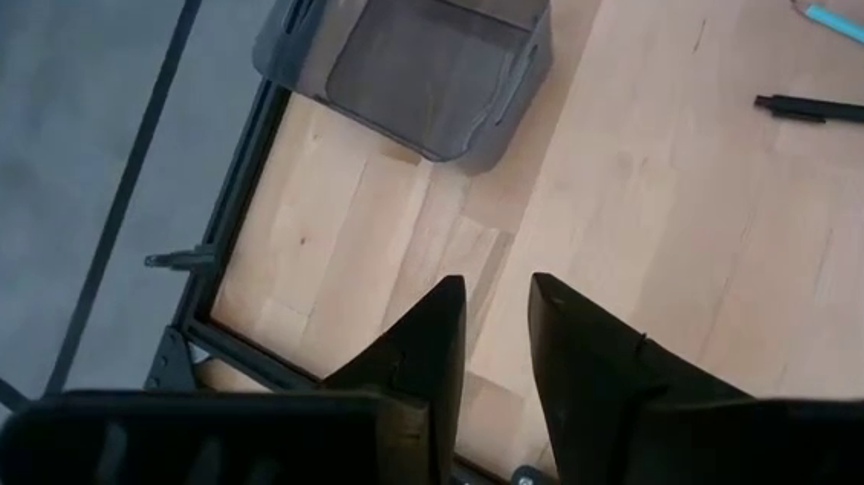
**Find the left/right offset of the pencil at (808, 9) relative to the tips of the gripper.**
right 22.2 centimeters

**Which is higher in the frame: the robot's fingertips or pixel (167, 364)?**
the robot's fingertips

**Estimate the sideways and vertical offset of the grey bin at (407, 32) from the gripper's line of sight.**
left 4.8 centimeters, up 5.7 centimeters

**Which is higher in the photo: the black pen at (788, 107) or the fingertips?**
the black pen at (788, 107)

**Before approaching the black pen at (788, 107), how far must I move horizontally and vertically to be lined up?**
right 20.3 centimeters, up 1.3 centimeters

